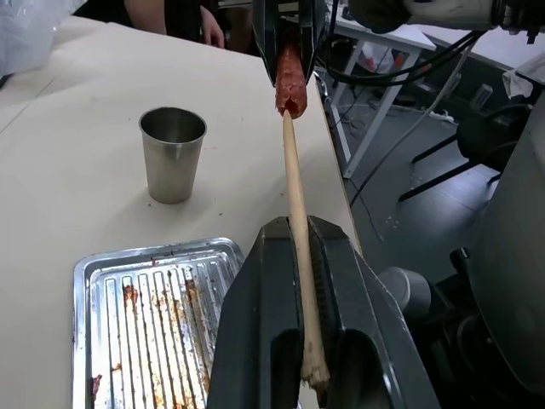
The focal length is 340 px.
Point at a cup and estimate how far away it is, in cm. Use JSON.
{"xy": [173, 153], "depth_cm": 30.4}
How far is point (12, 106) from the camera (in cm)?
41.0
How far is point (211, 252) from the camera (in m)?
0.307
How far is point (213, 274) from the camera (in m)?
0.289
